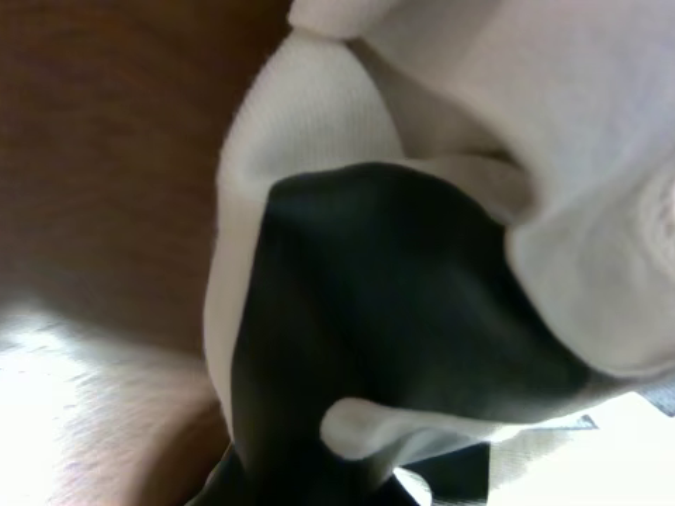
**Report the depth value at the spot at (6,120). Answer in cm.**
4.9 cm

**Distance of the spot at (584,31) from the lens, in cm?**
7.9 cm

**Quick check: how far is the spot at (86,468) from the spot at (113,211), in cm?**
5.8 cm

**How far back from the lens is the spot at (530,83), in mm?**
81 mm

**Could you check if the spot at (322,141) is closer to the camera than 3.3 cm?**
No

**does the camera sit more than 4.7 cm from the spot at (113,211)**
Yes

